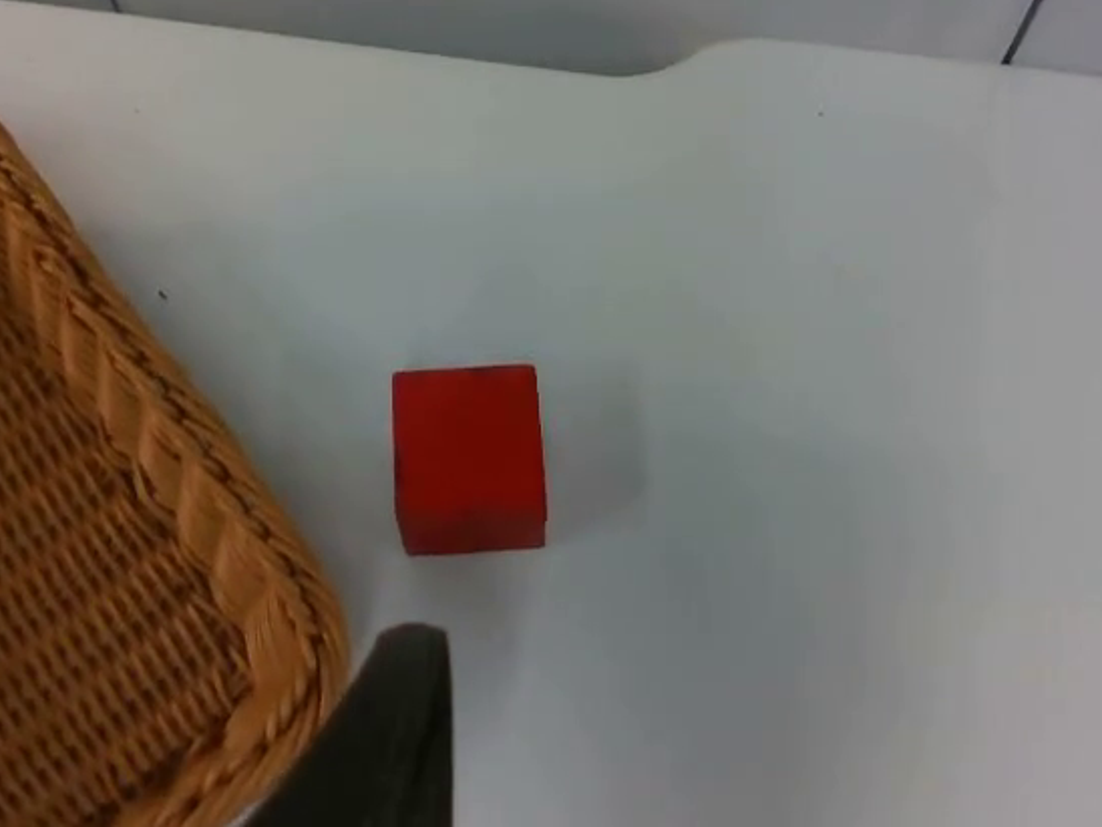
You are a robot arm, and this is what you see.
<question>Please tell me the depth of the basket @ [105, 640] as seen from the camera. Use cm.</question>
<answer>40.3</answer>
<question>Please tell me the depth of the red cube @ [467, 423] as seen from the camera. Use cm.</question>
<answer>39.2</answer>
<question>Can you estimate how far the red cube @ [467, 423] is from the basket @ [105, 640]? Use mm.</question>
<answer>139</answer>
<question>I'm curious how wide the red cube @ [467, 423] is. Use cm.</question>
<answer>4.6</answer>
